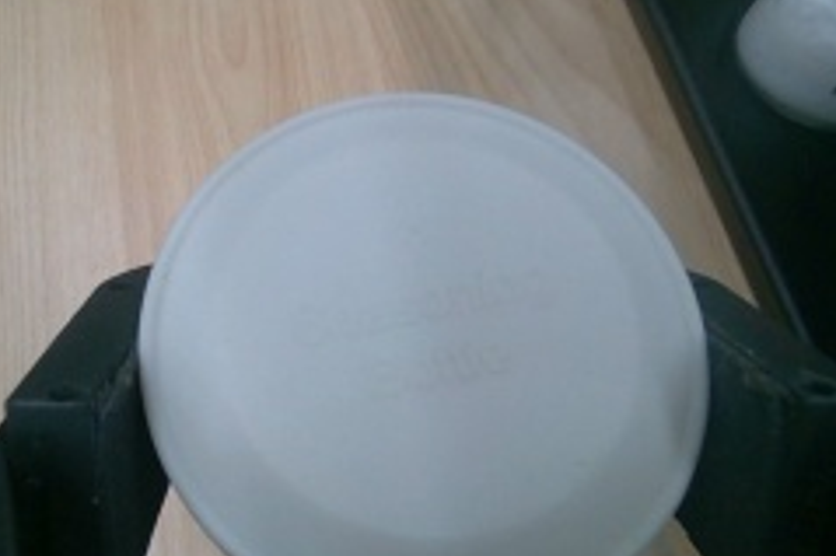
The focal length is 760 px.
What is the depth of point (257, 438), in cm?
7.3
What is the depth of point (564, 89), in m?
0.276
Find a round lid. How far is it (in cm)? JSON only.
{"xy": [424, 337], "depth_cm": 7.8}
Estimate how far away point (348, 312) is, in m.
0.078
